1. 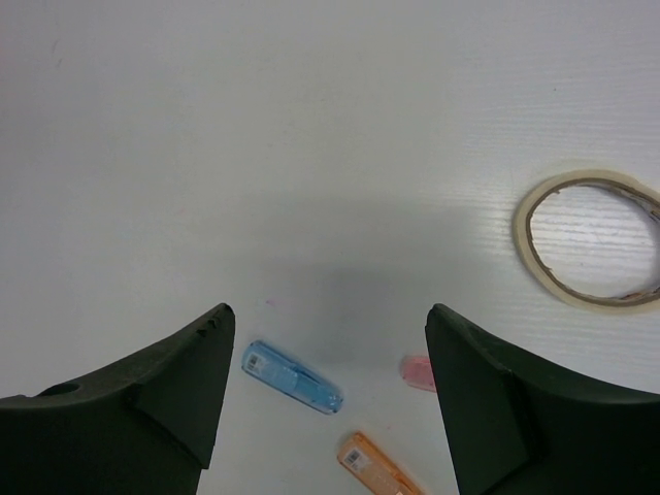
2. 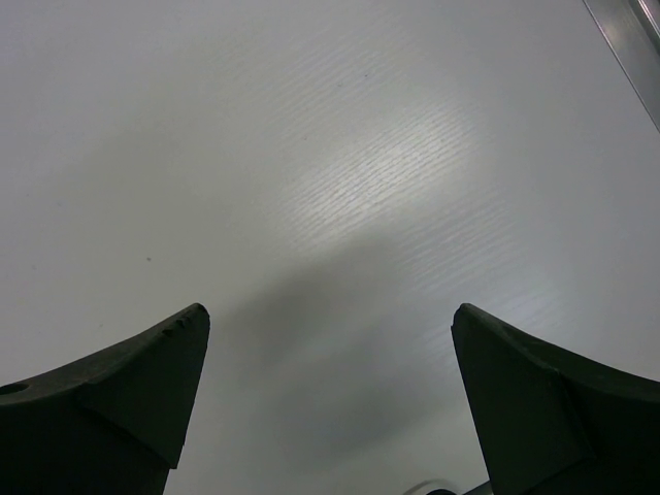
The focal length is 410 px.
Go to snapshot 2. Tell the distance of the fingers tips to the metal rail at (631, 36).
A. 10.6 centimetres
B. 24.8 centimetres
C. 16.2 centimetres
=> B.
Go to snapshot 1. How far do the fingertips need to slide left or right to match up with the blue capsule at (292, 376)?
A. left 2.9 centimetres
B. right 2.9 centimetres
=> A.
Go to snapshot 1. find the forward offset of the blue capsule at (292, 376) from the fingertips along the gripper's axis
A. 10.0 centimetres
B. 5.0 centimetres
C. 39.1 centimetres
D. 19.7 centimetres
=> B.
